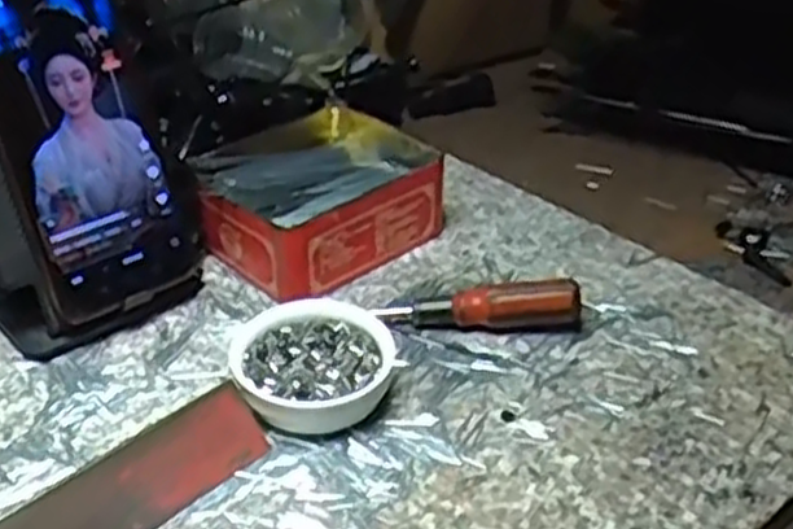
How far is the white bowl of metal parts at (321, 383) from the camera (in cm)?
44.7
